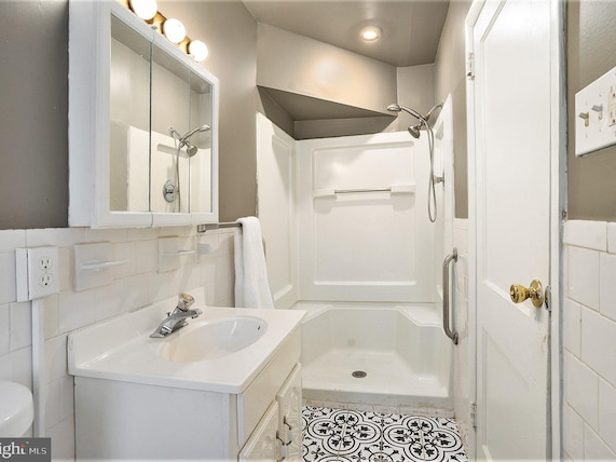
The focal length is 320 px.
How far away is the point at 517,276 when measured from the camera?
0.93 m

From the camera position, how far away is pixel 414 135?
7.99 ft

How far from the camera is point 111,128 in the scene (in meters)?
0.94

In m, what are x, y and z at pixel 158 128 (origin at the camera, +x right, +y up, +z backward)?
(-0.52, 0.36, -1.14)

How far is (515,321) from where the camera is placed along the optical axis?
934mm

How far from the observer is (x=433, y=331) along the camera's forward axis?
2230 millimetres

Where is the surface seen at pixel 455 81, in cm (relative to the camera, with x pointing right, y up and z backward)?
(80, 81, -169)

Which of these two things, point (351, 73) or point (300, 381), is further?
point (351, 73)

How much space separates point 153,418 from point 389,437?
1350 millimetres

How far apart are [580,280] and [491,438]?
0.92 metres

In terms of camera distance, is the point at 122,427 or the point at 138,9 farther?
the point at 138,9

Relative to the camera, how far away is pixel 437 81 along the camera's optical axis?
238cm

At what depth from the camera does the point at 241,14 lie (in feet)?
6.32

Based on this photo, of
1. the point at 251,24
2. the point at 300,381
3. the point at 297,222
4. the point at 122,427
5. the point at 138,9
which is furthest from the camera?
the point at 297,222

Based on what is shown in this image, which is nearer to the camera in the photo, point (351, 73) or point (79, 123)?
point (79, 123)

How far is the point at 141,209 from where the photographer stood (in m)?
1.04

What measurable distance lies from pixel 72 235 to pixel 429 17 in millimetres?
2246

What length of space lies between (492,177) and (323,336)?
1900mm

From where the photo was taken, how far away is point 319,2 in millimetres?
1898

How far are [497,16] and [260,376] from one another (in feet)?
4.59

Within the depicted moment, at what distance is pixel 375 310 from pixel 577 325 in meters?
2.07

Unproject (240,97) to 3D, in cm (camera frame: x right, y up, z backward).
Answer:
(-40, 78, -189)

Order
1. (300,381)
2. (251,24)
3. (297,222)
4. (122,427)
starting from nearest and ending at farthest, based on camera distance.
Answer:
(122,427) < (300,381) < (251,24) < (297,222)
